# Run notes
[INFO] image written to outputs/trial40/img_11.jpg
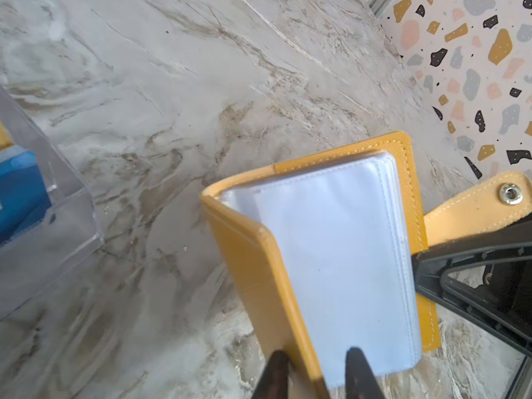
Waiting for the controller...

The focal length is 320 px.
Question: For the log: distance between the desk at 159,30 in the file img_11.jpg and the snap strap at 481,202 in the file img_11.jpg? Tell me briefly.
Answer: Roughly 33.9 cm in a straight line.

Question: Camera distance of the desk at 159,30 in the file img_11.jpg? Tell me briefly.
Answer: Its depth is about 35.2 cm.

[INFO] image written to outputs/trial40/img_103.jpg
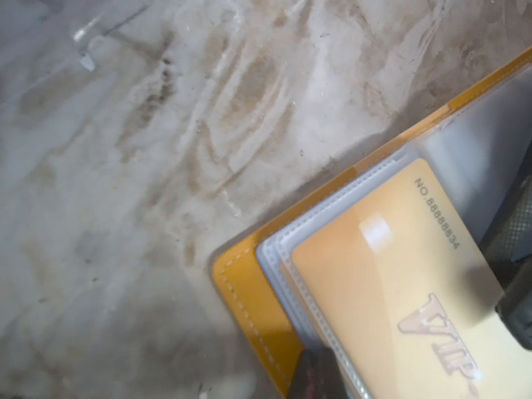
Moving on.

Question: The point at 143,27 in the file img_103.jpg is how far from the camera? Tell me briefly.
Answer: The camera is 10.6 cm from the point at 143,27 in the file img_103.jpg.

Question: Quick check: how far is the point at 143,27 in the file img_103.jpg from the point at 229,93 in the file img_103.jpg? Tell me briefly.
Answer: Roughly 3.1 cm in a straight line.

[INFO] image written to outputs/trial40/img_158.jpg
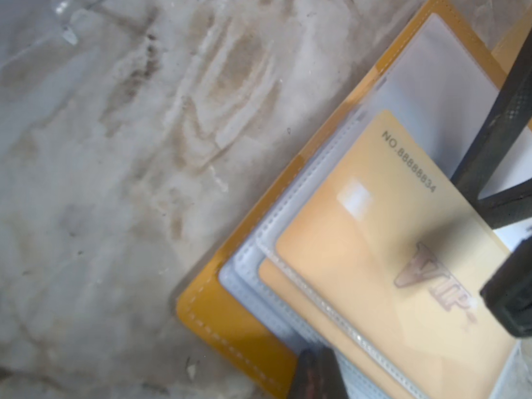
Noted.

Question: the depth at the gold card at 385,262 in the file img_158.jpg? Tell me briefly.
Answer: The camera is 9.4 cm from the gold card at 385,262 in the file img_158.jpg.

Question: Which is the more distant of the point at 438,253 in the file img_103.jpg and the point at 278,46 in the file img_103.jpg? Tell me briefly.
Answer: The point at 278,46 in the file img_103.jpg is further away.

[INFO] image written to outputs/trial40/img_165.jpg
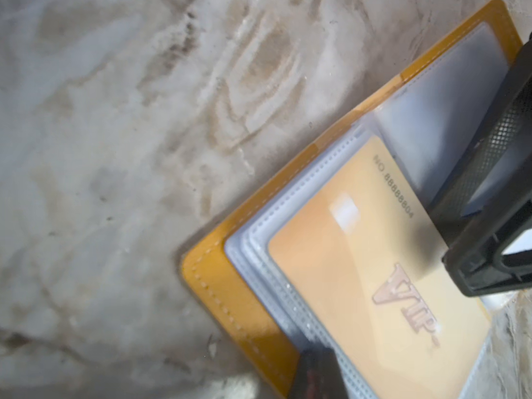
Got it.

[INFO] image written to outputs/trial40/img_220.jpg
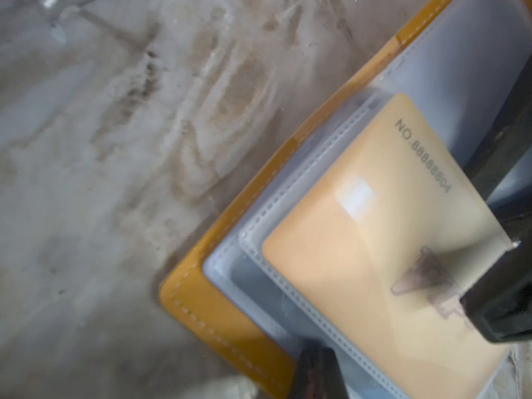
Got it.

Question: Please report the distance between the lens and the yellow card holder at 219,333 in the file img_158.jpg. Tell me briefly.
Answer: Somewhere near 9.7 cm.

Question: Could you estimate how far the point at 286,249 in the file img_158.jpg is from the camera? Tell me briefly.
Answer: Its depth is about 9.0 cm.

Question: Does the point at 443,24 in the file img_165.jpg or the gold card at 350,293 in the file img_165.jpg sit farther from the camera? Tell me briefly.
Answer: It's the point at 443,24 in the file img_165.jpg.

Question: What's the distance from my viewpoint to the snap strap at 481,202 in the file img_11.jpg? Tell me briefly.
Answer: About 14.1 cm.

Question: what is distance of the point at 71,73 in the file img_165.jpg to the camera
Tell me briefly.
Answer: It's about 9.0 cm away.

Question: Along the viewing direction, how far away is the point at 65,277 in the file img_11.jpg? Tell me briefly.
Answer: Approximately 22.0 cm.

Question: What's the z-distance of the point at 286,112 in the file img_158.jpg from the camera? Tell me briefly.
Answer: That's 11.4 cm.

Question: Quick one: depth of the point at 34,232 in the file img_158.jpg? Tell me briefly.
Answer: Its depth is about 9.2 cm.

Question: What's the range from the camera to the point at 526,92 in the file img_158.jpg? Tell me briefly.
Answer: About 9.0 cm from the camera.

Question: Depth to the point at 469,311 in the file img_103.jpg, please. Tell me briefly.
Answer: I'd estimate 9.5 cm.

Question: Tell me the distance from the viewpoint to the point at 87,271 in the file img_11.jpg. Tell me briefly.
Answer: Depth: 22.7 cm.

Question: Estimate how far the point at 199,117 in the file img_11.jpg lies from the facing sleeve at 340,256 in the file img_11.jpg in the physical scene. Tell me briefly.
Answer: Around 23.6 cm, point to point.

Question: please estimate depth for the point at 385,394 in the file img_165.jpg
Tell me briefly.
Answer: I'd say 10.0 cm.

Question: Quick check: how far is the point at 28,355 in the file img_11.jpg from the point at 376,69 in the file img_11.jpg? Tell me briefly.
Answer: Just about 59.3 cm.

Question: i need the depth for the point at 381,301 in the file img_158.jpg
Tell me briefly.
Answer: Estimated at 9.3 cm.

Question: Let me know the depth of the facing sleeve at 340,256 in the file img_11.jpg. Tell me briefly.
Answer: The depth is 13.0 cm.

